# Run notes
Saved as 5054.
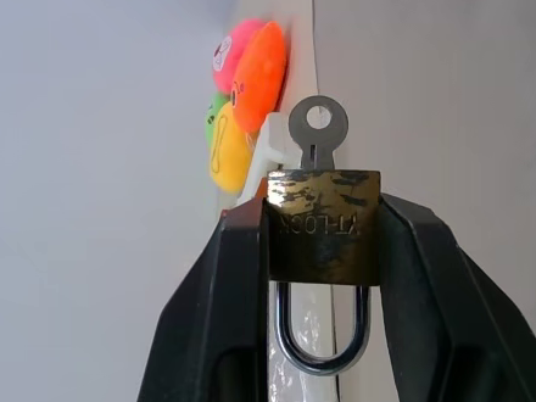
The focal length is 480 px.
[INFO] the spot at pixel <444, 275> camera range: 6.9 centimeters.
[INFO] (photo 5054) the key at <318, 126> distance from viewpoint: 10.0 centimeters.
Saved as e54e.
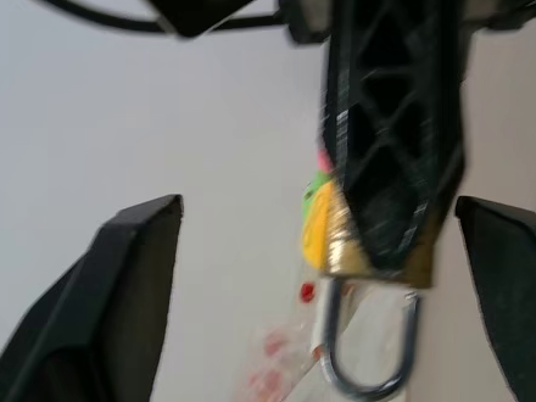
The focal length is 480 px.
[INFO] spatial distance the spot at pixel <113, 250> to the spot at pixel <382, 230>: 4.8 centimeters.
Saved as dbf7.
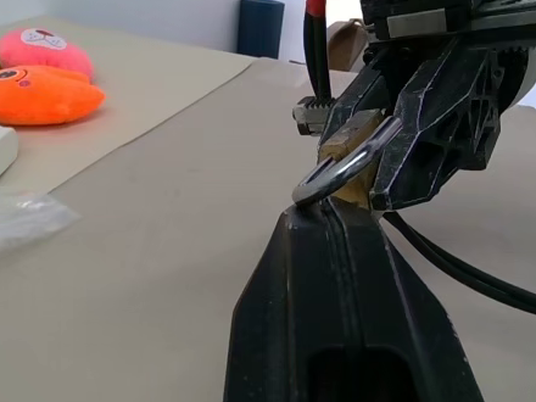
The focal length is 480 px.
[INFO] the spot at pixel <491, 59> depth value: 13.9 centimeters.
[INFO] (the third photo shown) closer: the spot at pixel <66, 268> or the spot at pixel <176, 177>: The spot at pixel <66, 268>.
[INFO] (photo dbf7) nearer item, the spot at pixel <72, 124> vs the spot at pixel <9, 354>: The spot at pixel <9, 354>.
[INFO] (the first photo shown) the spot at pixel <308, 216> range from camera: 9.5 centimeters.
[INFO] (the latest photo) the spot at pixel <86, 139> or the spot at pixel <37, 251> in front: The spot at pixel <37, 251>.
